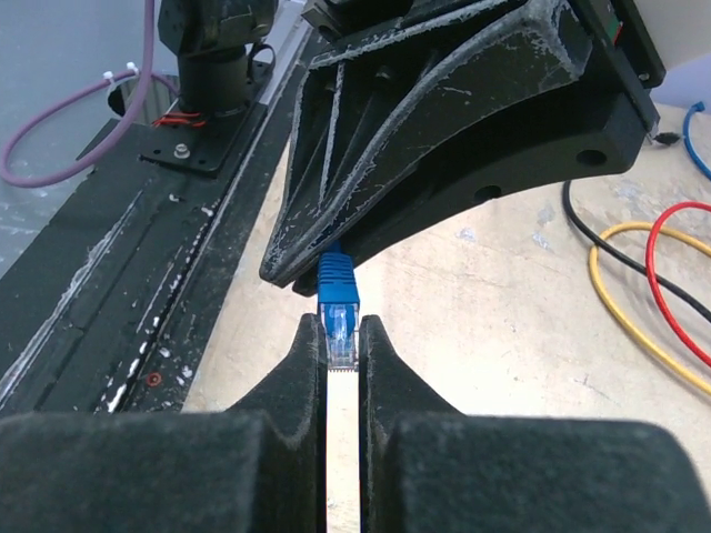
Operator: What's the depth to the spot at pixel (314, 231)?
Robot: About 15.9 centimeters from the camera.
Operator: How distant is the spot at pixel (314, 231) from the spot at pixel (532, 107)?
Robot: Roughly 7.5 centimeters in a straight line.
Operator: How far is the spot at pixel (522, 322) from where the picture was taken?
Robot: Roughly 37.3 centimeters.
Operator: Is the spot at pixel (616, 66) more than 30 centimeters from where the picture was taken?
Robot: no
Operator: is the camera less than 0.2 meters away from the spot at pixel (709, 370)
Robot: no
